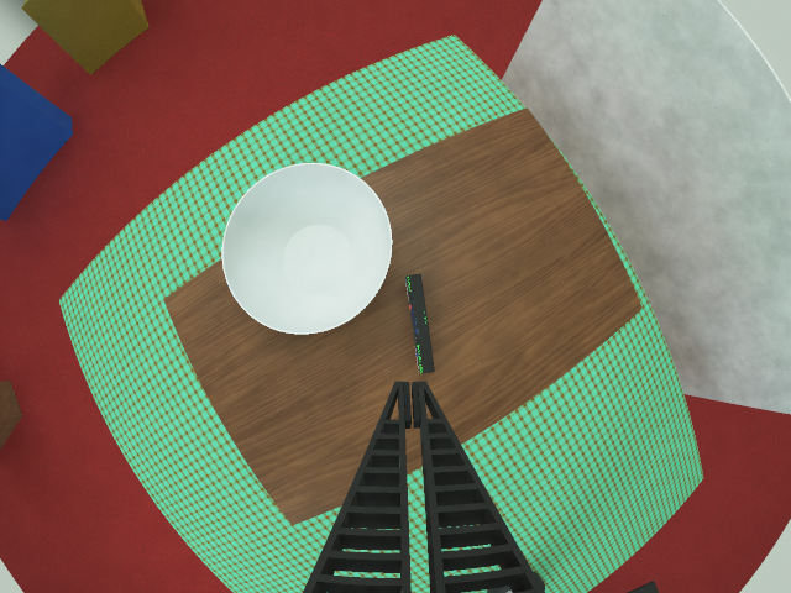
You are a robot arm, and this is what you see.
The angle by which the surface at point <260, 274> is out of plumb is 40°.
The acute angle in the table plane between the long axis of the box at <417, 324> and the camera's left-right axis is 82°.
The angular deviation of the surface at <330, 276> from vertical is 90°.
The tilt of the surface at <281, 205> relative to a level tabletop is 56°.
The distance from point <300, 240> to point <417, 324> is 15.6 centimetres.
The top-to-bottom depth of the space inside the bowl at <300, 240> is 7.3 centimetres.
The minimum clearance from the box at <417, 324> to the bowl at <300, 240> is 3.0 centimetres.
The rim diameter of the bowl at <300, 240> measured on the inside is 15.5 centimetres.
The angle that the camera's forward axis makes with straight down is 5°.
